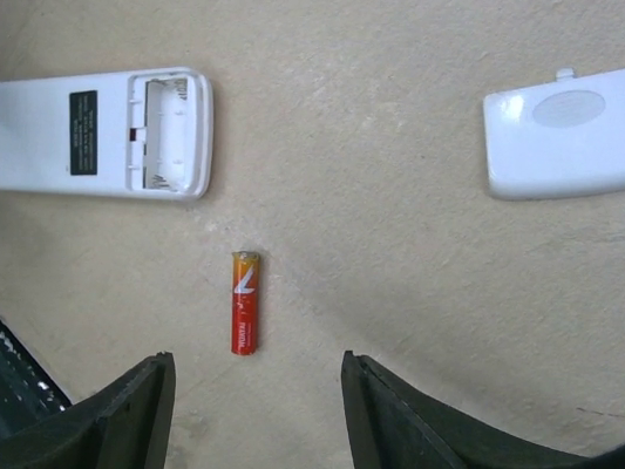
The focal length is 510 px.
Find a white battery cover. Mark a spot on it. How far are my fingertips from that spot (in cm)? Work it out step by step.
Where the fingertips would meet: pixel (258, 353), depth ≈ 14.8 cm
White battery cover: pixel (576, 130), depth ≈ 15.6 cm
Forward = object depth - fingertip depth = 15.6 - 14.8 = 0.8 cm
Right of the fingertips ≈ 9.8 cm
Down from the fingertips ≈ -6.7 cm
Distance = sqrt(forward^2 + right^2 + down^2) = sqrt(0.8^2 + 9.8^2 + (-6.7)^2) = 11.9 cm
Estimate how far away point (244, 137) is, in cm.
21.2
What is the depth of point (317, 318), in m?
0.206
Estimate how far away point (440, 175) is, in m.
0.180
